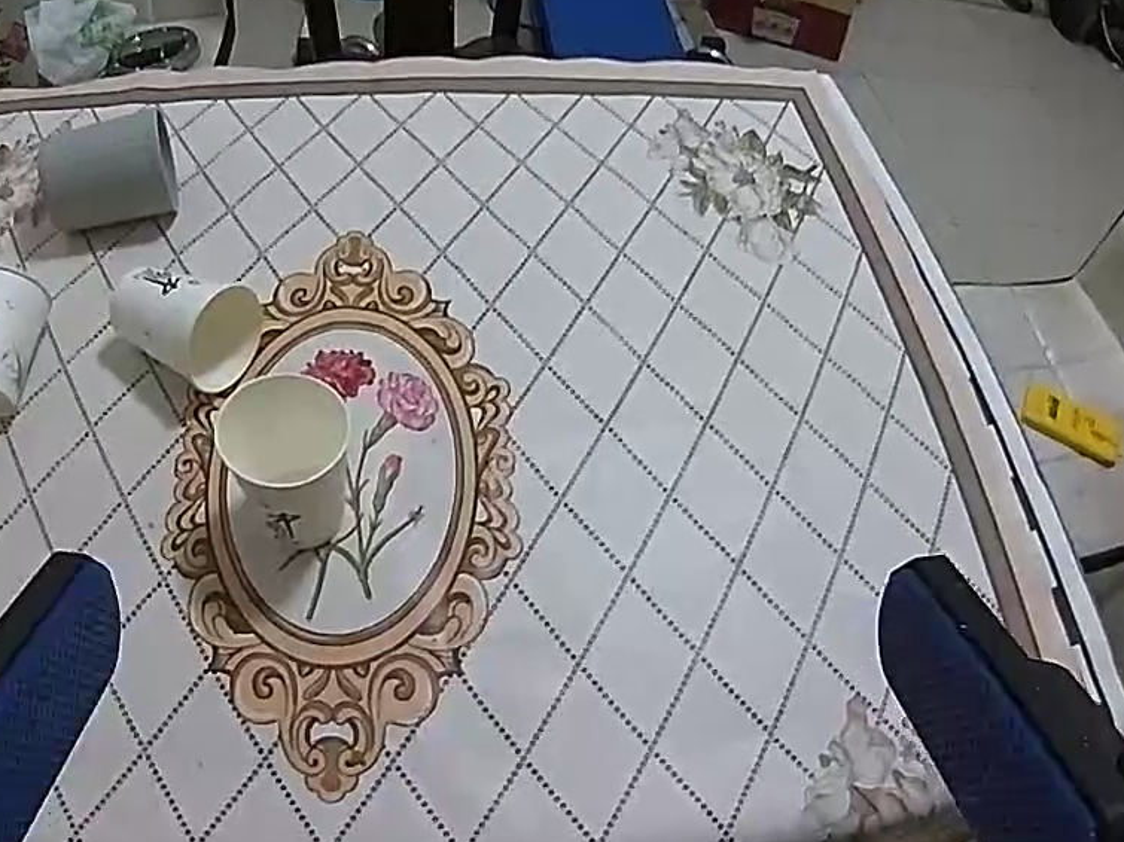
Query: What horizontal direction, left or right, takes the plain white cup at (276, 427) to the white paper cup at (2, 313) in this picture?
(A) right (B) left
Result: (B) left
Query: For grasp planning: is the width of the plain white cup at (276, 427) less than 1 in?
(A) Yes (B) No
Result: (B) No
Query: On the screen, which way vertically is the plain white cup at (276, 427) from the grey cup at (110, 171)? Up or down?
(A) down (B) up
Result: (A) down
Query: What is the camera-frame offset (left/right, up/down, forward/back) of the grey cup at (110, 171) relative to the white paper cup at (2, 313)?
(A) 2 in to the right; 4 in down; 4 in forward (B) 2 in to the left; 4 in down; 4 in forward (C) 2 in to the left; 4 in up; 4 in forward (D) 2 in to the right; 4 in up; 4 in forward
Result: (D) 2 in to the right; 4 in up; 4 in forward
